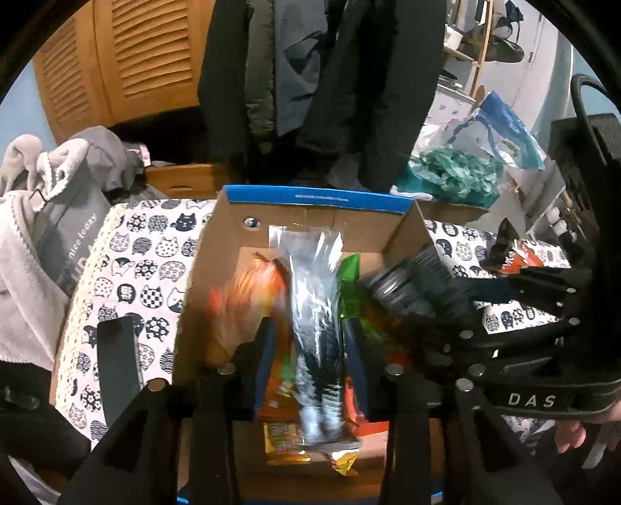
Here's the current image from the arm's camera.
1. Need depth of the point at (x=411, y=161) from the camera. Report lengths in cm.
49.9 centimetres
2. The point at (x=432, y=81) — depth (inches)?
13.1 inches
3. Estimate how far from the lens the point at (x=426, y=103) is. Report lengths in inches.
14.3 inches
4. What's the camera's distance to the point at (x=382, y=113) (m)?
0.381 metres
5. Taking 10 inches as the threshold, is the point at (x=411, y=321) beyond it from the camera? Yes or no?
no
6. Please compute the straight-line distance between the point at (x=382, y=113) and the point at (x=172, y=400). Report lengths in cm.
50.1 centimetres
